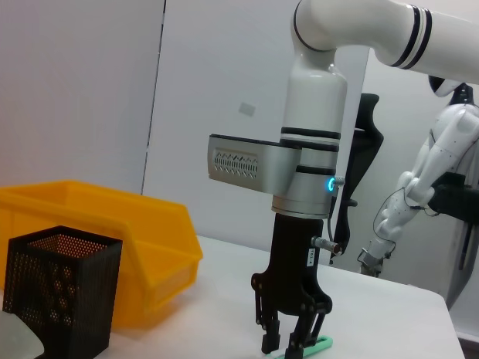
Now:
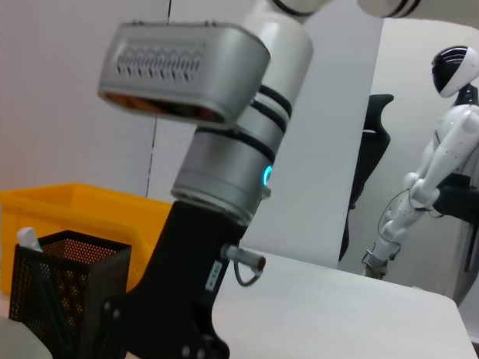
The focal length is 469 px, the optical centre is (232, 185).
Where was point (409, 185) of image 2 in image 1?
[405, 184]
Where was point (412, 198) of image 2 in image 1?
[407, 196]
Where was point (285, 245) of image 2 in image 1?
hidden
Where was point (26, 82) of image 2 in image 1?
[21, 81]
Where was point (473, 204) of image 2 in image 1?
[468, 203]
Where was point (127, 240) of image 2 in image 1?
[118, 235]
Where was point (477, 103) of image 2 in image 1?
[472, 102]
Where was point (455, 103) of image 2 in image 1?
[450, 103]
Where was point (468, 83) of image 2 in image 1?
[463, 83]
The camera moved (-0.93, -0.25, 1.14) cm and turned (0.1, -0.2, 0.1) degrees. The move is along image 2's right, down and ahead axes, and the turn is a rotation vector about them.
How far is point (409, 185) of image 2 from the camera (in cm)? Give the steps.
In image 1: (405, 184)
Lens distortion: small
With the camera's turn undone = (405, 184) rotated by (-0.1, 0.2, -0.1) degrees = (407, 185)
Shift in x = 407 − 409 = -2 px, too small to triangulate
Depth by eye ≈ 212.6 cm
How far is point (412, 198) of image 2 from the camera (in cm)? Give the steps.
In image 1: (407, 196)
Lens distortion: small
With the camera's turn undone = (407, 196) rotated by (-0.1, 0.2, -0.1) degrees = (409, 197)
Shift in x = 409 − 412 = -3 px, too small to triangulate
Depth by eye ≈ 187.8 cm
